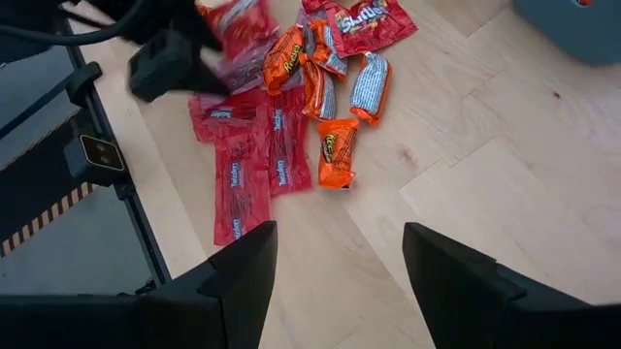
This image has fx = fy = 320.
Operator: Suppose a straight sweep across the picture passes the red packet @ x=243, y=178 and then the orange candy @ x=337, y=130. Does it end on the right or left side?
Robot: right
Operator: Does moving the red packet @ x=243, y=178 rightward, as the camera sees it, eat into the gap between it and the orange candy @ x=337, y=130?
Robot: yes
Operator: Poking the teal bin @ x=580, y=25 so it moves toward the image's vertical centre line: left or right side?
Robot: right
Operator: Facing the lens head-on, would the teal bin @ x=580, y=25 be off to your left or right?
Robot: left
